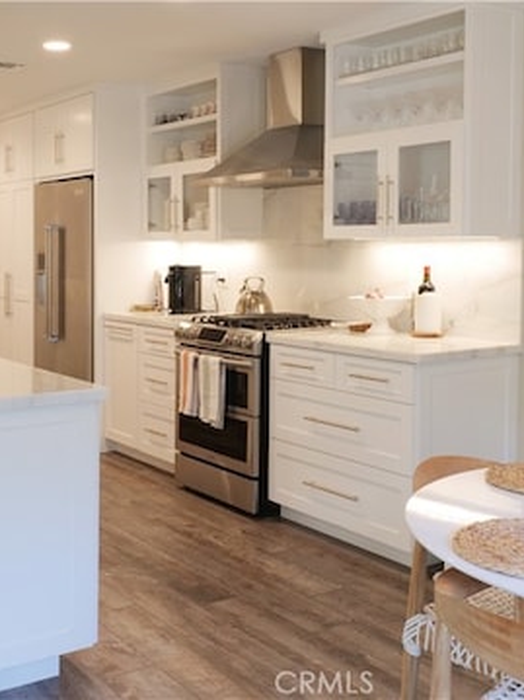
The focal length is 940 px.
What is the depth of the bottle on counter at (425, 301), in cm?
433.6
